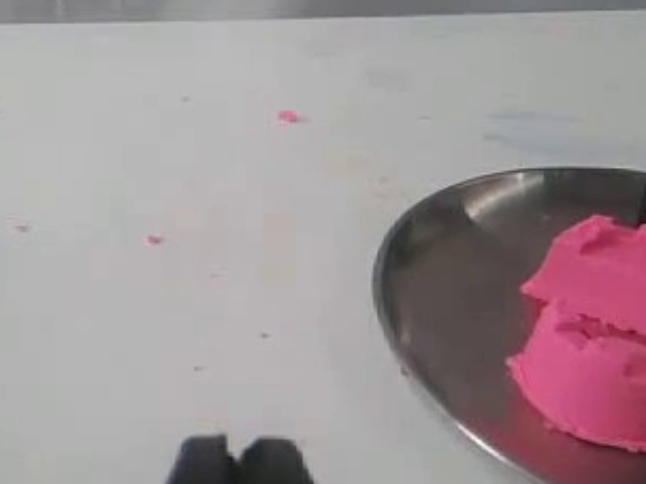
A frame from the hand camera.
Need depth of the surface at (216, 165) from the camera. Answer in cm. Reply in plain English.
Measured from the camera, the surface at (216, 165) is 55.7 centimeters away.
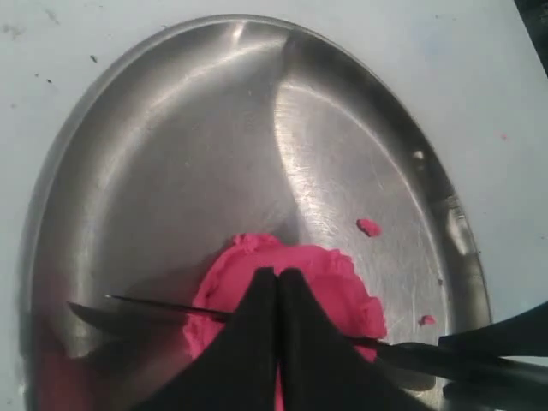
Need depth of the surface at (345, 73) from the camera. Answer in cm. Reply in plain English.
Measured from the camera, the surface at (345, 73) is 25.0 centimeters away.
